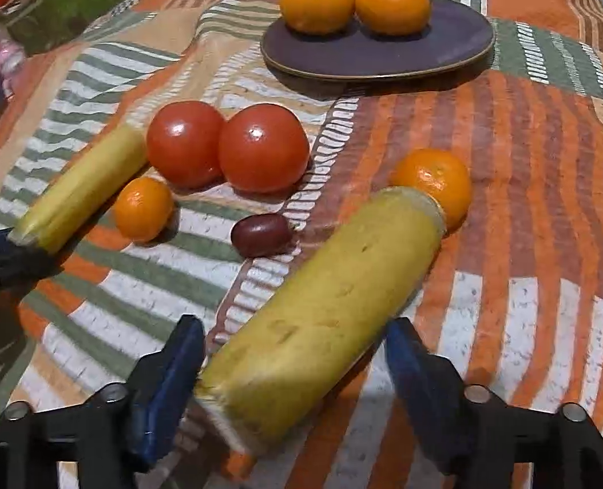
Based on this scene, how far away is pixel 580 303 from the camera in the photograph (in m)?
0.112

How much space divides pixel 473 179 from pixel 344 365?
0.382 ft

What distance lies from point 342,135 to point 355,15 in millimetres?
171

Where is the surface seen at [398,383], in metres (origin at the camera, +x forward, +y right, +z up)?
(0.099, 0.030, -0.042)

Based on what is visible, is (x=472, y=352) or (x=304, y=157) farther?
(x=304, y=157)

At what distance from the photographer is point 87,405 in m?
0.067

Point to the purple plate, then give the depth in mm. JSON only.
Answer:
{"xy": [378, 51], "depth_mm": 242}

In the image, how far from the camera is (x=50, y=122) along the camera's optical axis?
0.285 metres

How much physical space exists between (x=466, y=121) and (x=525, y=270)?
97 mm

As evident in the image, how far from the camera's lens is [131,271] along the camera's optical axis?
0.165m

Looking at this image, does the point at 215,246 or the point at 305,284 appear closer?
the point at 305,284

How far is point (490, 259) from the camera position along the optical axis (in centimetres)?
13.4

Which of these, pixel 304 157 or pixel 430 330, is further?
pixel 304 157

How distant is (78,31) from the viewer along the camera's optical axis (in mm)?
809

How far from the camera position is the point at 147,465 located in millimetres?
61

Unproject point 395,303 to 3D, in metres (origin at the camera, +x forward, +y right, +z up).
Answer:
(0.117, 0.032, -0.020)

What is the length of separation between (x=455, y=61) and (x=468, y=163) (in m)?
0.083

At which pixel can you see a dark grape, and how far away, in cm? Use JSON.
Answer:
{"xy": [261, 235], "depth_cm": 15.0}

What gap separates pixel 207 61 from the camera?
25.9cm

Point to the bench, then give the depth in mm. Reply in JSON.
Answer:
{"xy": [561, 214], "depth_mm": 144}
